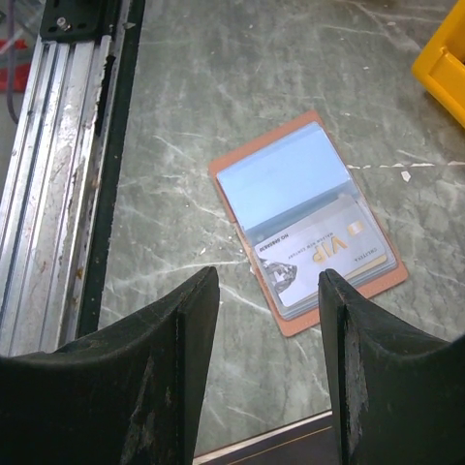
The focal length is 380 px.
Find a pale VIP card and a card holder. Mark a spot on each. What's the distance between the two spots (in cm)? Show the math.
Pale VIP card: at (336, 237), depth ≈ 28.9 cm
Card holder: at (297, 208), depth ≈ 30.1 cm
Gap across the image ≈ 3.7 cm
Depth gap = 30.1 − 28.9 = 1.2 cm
Straight-line distance = √(gap across the image² + depth gap²) = √(3.7² + 1.2²) = 3.9 cm
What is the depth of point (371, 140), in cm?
31.4
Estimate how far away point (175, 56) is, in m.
0.372
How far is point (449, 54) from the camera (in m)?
0.271
